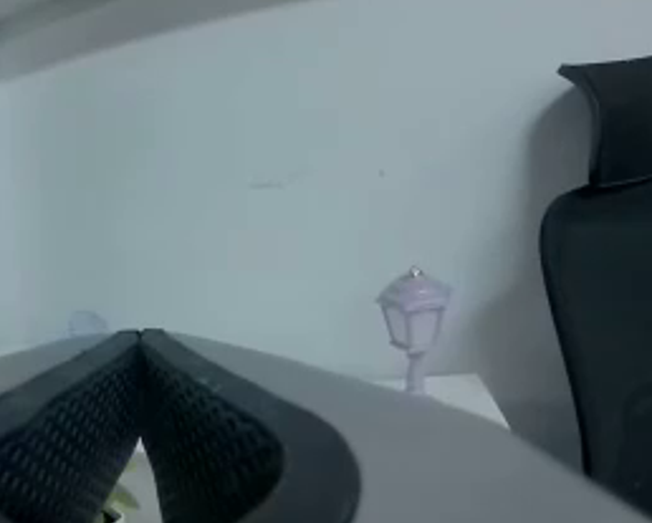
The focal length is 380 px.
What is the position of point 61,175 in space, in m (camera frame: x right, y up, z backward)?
(-0.493, 0.146, -0.600)

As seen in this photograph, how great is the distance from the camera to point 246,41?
544 millimetres

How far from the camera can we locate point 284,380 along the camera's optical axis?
3.85 inches

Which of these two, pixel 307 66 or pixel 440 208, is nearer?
pixel 307 66

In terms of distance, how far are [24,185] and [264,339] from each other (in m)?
0.572

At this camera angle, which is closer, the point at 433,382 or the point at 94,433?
the point at 94,433

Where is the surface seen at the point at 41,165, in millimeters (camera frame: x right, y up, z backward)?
(-547, 168, -593)

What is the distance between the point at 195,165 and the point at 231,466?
0.584 meters

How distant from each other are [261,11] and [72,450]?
24.94 inches

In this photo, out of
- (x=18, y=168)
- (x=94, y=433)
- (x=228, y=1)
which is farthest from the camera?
(x=18, y=168)

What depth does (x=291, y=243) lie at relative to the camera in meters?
0.634

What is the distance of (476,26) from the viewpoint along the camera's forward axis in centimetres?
55.2

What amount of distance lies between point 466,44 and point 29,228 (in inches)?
34.47

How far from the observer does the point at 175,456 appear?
0.100 m

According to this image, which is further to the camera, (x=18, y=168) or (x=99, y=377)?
(x=18, y=168)

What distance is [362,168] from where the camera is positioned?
1.985 ft

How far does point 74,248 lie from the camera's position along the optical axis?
641 millimetres

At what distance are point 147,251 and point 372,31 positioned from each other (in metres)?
0.527

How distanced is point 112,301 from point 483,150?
68.4 cm

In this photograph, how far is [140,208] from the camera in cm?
61.8

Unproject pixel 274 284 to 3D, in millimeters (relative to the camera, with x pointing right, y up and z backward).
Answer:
(-82, -38, -652)

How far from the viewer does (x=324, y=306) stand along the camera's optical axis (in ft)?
2.173

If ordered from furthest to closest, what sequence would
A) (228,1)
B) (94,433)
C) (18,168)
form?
(18,168), (228,1), (94,433)
